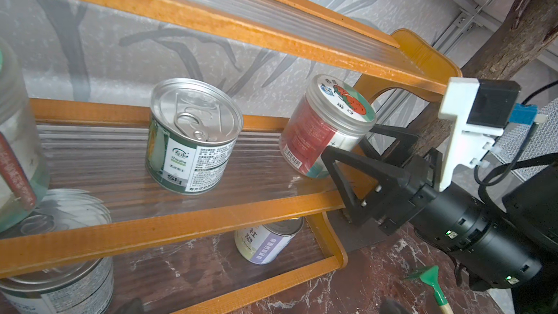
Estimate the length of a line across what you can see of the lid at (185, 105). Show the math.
Real span ≈ 7.4 cm
Opposite edges: (152, 91), (241, 130)
Span in the image = √((241 - 152)² + (130 - 91)²) = 97 px
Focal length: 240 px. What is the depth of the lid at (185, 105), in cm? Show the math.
Distance = focal length · real span / span in the image = 240 · 7.4 / 97 = 18.3 cm
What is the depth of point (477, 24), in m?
0.59
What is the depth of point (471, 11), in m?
0.57
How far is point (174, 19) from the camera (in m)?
0.11
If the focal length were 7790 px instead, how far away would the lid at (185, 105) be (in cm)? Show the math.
Distance = focal length · real span / span in the image = 7790 · 7.4 / 97 = 594.3 cm
